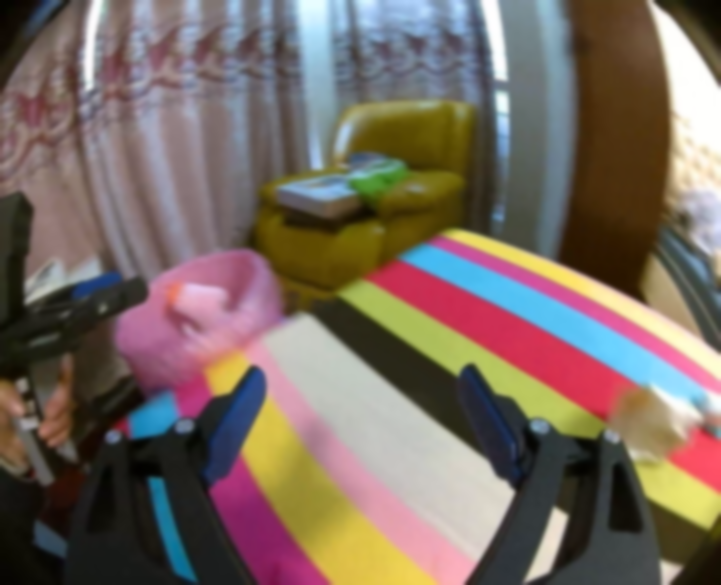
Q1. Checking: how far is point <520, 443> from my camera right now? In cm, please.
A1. 6.4

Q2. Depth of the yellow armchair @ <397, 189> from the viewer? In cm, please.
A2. 92.8

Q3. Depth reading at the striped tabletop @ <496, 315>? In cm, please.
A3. 27.2

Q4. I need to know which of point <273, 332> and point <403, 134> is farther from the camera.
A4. point <403, 134>

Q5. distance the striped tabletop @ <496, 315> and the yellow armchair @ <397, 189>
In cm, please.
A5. 76.8

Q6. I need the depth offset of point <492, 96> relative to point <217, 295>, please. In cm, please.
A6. 72.9

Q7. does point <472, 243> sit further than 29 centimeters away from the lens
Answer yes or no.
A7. Yes

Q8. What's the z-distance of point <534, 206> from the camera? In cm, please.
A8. 120.3

